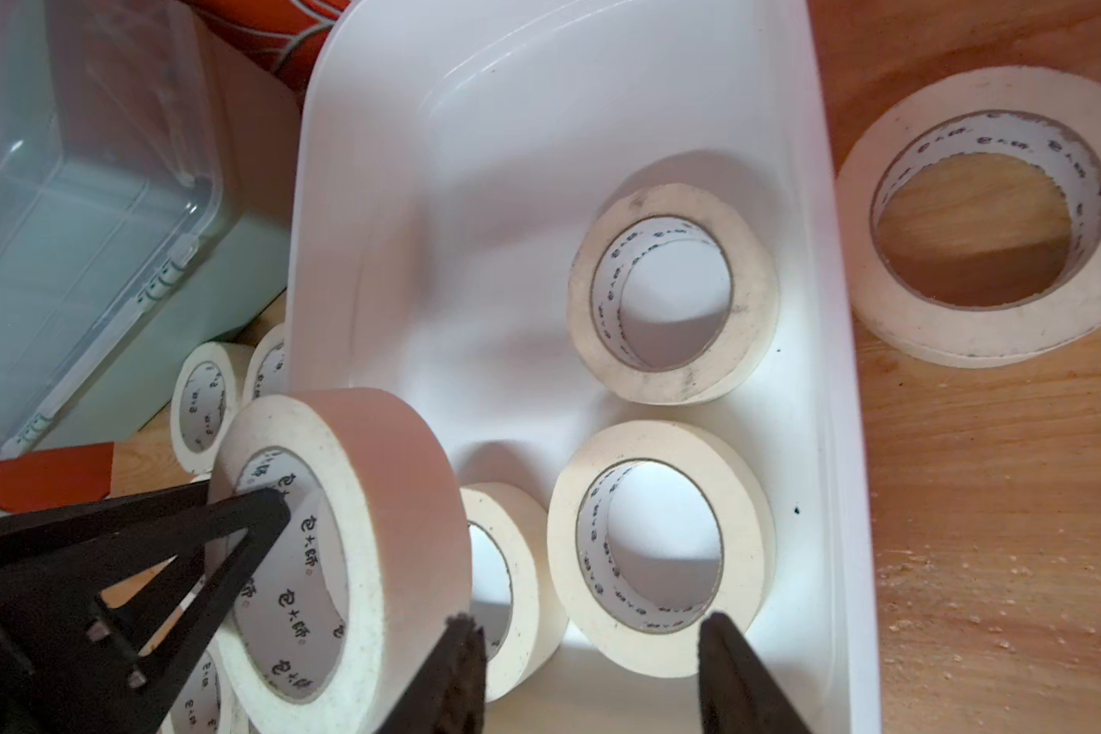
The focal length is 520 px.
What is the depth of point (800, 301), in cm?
27.5
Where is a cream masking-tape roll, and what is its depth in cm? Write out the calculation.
Position in the image: (1040, 116)
Edge pixels: (992, 68), (1026, 358)
Size in the image = sqrt((1026 - 992)^2 + (358 - 68)^2) = 292 px
Actual size: about 11.5 cm
Distance from the camera = focal length * actual size / size in the image = 520 * 11.5 / 292 = 20.5 cm
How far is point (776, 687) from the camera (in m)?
0.074
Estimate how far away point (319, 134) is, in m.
0.392
